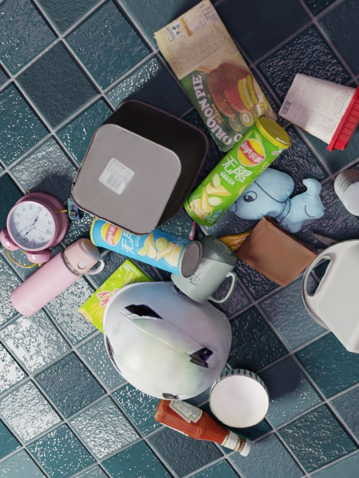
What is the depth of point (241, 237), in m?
1.143
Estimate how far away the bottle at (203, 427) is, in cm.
125.4
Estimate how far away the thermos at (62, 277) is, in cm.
122.7
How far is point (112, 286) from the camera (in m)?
1.217
